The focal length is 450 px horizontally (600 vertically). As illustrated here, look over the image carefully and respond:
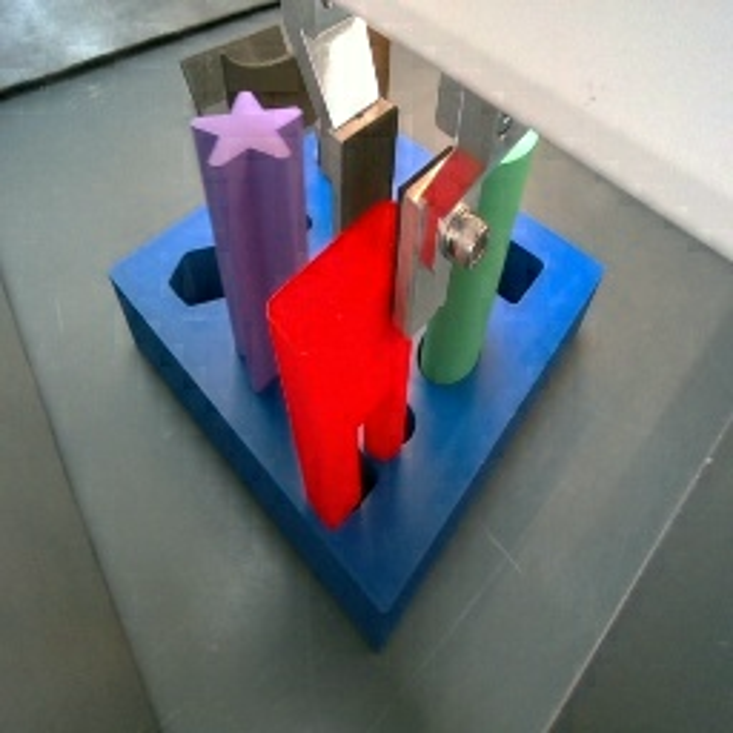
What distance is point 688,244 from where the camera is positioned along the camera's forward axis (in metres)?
0.39

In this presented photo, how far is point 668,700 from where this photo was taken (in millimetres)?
169

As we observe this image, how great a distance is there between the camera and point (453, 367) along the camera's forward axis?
234 millimetres

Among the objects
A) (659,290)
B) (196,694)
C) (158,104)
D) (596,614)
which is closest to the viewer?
(196,694)

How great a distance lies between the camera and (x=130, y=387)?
0.30 m

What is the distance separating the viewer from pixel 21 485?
9.09 inches

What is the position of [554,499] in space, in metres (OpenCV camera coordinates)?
(0.117, 0.058, 0.266)

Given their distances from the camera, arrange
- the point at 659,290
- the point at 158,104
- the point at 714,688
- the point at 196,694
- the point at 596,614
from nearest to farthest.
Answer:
the point at 714,688, the point at 196,694, the point at 596,614, the point at 659,290, the point at 158,104

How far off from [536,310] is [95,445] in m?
0.28

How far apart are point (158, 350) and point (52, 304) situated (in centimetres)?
12.7

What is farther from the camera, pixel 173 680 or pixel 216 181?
pixel 173 680

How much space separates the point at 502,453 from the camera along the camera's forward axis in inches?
11.00

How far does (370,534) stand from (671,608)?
143 mm

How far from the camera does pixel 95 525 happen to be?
24.9 centimetres

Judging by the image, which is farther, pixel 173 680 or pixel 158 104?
pixel 158 104

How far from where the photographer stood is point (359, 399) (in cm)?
16.3

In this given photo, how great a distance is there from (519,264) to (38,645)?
0.31 m

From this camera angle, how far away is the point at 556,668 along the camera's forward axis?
22.0 centimetres

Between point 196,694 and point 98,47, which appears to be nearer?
point 196,694

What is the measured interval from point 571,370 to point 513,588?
0.13 meters

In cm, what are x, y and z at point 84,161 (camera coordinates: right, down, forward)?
(-26.1, -14.9, 42.4)

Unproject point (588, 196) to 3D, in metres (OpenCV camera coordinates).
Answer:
(0.219, -0.124, 0.422)

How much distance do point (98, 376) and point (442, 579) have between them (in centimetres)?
24.2
